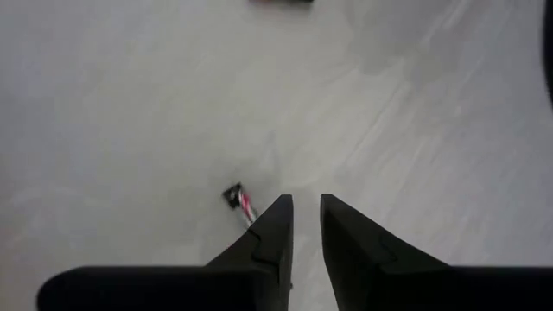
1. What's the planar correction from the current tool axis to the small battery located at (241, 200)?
left 3.5 centimeters / down 3.6 centimeters
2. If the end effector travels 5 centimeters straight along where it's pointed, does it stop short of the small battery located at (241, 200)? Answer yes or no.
yes
